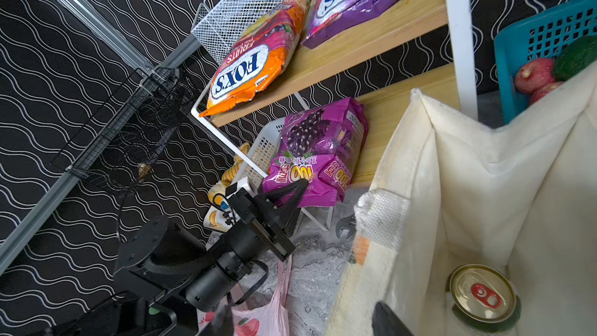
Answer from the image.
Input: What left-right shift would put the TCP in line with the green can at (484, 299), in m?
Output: To be in line with the green can at (484, 299), the fingertips should slide 0.190 m to the right.
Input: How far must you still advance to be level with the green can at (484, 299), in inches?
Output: Only counting the approach direction, the green can at (484, 299) is forward of the fingertip plane by 3.6 in.
